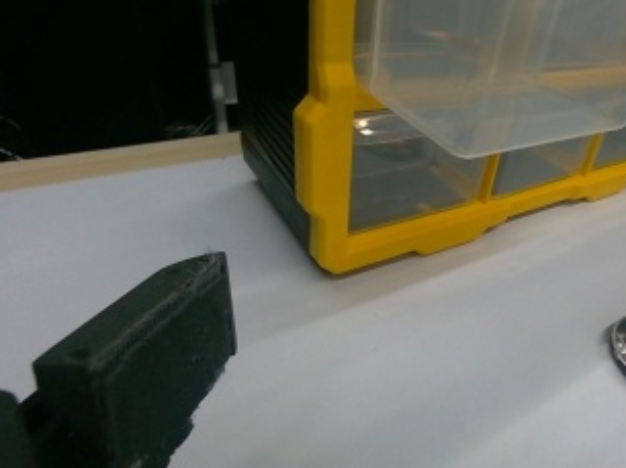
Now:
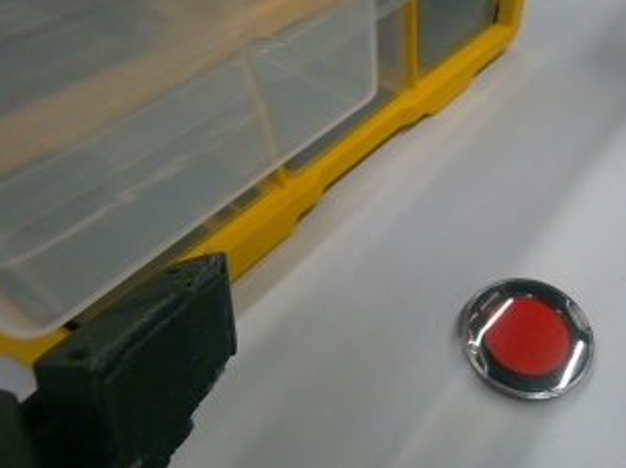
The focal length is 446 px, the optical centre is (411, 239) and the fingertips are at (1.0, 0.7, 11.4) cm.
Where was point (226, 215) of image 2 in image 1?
[438, 207]
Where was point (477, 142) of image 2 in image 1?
out of view
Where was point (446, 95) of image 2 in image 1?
[606, 190]
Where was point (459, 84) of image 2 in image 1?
[616, 186]
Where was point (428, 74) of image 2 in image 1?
[597, 169]
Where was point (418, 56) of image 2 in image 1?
[596, 156]
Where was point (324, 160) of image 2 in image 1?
[516, 196]
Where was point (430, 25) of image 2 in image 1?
[609, 141]
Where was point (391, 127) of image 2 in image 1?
[563, 195]
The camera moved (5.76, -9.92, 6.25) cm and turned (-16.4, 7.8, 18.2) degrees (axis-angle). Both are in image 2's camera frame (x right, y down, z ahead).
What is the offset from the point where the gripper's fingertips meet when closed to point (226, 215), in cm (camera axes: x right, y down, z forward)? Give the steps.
Match in image 1: (438, 207)
Lens distortion: small
Corrected for the turn = (438, 207) rotated by (16.4, -7.8, -18.2) degrees = (344, 76)
Parallax in y = 76 - 215 = -139 px
Pixels from centre = 76 - 239 = -163 px
Depth = (focal length * move down - pixels from centre * move ahead) / parallax = (446 * (-9.92) - (-163) * 6.25) / (-139) = (-4424.32 - (-1018.75)) / (-139) = -3405.57 / (-139) = 24.5 cm
Right of the camera = (x - centre x) * depth / focal length = (226 - 411) * 24.5 / 446 = -10.2 cm
Down from the camera = (y - centre y) * depth / focal length = (215 - 239) * 24.5 / 446 = -1.3 cm
Offset = (right, down, depth) - fingertips = (-10.2, -1.3, 24.5) - (1.0, 0.7, 11.4) = (-11.2, -2.0, 13.1) cm
If I closed now, would that point be between the fingertips? no
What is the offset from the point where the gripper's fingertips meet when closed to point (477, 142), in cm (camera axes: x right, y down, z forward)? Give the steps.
Match in image 1: out of view, so can't triangulate
Estimated depth: about 31.7 cm
Right of the camera = (x - centre x) * depth / focal length = (477 - 411) * 31.7 / 446 = 4.7 cm
Down from the camera = (y - centre y) * depth / focal length = (142 - 239) * 31.7 / 446 = -6.9 cm
Offset = (right, down, depth) - fingertips = (4.7, -6.9, 31.7) - (1.0, 0.7, 11.4) = (3.7, -7.6, 20.3) cm
If I closed now, would that point be between the fingertips? no
